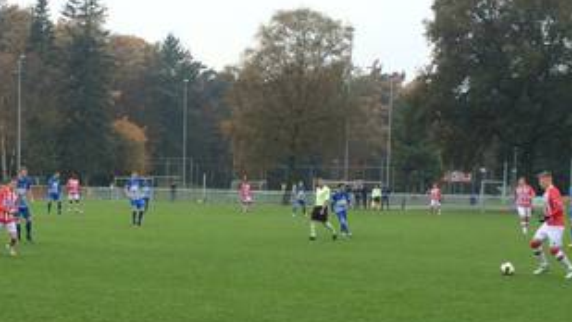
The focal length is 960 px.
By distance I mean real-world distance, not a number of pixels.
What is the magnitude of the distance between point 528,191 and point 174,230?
11260 millimetres

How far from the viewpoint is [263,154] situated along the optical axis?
76.6 m

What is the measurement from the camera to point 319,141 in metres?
76.7

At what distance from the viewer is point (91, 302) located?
40.7 ft

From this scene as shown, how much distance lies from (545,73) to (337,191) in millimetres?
36686

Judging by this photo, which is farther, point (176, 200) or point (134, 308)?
point (176, 200)

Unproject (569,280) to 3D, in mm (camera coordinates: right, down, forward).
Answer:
(4969, 2134, 17564)

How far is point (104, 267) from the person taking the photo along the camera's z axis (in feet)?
56.9

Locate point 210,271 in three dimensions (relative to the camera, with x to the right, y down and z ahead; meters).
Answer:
(-1.38, 2.00, 17.23)

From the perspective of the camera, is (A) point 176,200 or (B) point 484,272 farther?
(A) point 176,200

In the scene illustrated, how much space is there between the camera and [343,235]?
30.2 meters

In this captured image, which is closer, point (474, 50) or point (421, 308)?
point (421, 308)

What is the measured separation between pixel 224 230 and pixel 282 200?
142ft

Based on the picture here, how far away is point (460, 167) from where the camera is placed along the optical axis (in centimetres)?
6729

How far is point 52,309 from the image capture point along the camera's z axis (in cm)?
1156

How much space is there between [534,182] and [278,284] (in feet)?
208

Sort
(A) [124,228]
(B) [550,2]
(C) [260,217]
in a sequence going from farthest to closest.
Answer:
1. (B) [550,2]
2. (C) [260,217]
3. (A) [124,228]

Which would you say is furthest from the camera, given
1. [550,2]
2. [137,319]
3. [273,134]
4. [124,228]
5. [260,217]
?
[273,134]

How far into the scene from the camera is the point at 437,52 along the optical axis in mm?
65289

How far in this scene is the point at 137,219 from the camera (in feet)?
111

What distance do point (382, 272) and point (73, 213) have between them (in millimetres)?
28564

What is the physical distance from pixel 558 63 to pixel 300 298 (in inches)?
2085

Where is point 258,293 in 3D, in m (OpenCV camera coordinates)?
(-0.42, 1.96, 14.16)
